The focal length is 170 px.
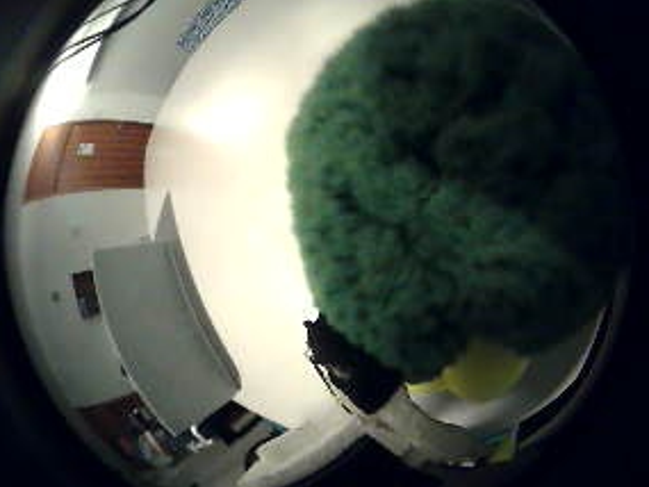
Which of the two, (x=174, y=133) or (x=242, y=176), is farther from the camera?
(x=174, y=133)

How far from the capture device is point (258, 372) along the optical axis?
0.193m

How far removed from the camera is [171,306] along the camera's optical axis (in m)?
0.218

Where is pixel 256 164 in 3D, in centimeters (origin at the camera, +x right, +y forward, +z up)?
(-5.7, 12.7, 6.5)

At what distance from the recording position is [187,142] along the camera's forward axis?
18.1cm

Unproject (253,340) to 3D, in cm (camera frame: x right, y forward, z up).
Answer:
(-8.1, 17.6, -11.5)

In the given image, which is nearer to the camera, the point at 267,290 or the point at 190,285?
the point at 267,290

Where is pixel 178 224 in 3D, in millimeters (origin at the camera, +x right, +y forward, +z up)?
(-241, 224, 28)

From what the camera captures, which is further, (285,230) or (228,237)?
(228,237)

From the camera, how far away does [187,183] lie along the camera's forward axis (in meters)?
0.191

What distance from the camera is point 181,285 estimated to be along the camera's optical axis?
24.6cm

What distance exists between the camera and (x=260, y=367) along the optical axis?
0.611 feet

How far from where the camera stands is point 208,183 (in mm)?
164

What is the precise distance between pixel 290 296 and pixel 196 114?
27.8 centimetres

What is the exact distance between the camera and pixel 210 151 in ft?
0.508

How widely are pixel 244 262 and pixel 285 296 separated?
54mm

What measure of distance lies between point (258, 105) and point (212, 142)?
0.258 ft

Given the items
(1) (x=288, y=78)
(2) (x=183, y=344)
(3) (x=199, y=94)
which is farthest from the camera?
(2) (x=183, y=344)

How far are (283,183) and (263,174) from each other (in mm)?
23

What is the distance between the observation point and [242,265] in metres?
0.156

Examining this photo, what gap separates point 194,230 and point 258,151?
0.511ft

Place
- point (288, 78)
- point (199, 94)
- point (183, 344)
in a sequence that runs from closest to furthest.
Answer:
point (288, 78) < point (199, 94) < point (183, 344)

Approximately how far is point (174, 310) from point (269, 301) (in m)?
0.227
